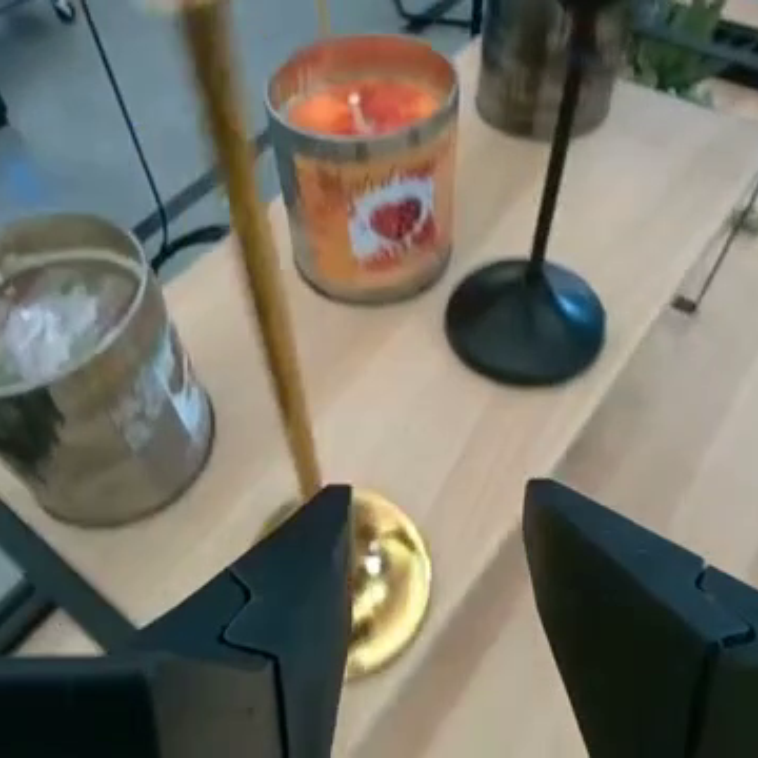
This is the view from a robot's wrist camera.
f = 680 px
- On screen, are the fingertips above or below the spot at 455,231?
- below
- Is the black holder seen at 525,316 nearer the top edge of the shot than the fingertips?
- yes
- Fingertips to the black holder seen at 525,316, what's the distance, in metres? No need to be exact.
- approx. 0.18 m
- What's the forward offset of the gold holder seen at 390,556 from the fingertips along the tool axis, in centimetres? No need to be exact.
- approx. 11 cm
